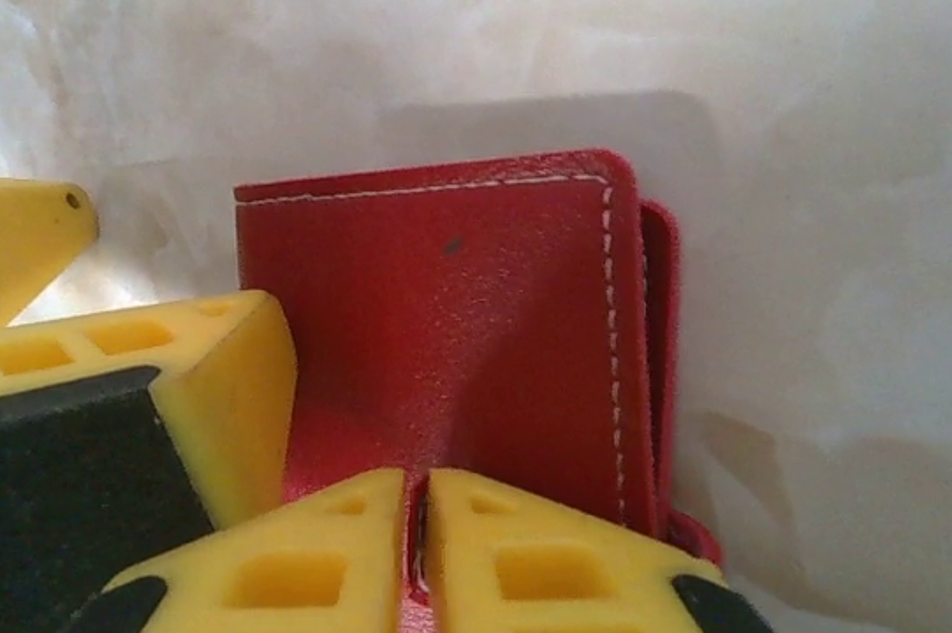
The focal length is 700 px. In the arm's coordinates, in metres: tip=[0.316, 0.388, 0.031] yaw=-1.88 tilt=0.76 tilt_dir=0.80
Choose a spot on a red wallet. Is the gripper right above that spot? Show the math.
Red wallet: at (479, 305)
Spot straight below the gripper: (503, 453)
Offset right in the image ≈ 0.004 m
Offset up in the image ≈ 0.027 m
Image right, in the arm's axes = (cos(yaw), sin(yaw)) = (cos(-1.88), sin(-1.88)) = (-0.304, -0.953)
Image up, in the arm's axes = (-sin(yaw), cos(yaw)) = (0.953, -0.304)
Move = offset right * image right + offset up * image up = 0.004 * (-0.304, -0.953) + 0.027 * (0.953, -0.304) = (0.025, -0.012) m
New position = tip + move = (0.316, 0.388) + (0.025, -0.012) = (0.341, 0.376) m
Length of the move = sqrt(0.025^2 + (-0.012)^2) = 0.028 m
Lined up (within 0.02 m)? 0.028 >= 0.02, so no
